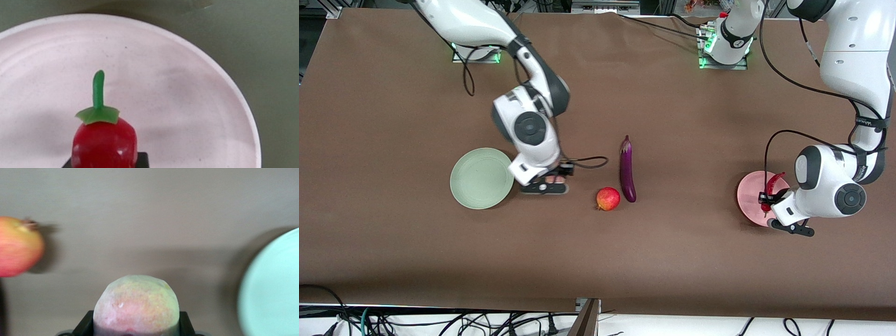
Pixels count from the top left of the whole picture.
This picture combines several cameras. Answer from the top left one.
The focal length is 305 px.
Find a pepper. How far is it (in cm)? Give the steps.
Pixel: (104, 157)
Opposite edges: (71, 155), (137, 155)
Apparent size = 137 − 71 = 66 px
Real size ≈ 3.0 cm
Depth = focal length × real size ÷ apparent size = 305 × 3.0 ÷ 66 = 13.9 cm
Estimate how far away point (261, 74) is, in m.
0.188
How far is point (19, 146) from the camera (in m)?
0.188
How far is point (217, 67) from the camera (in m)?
0.159
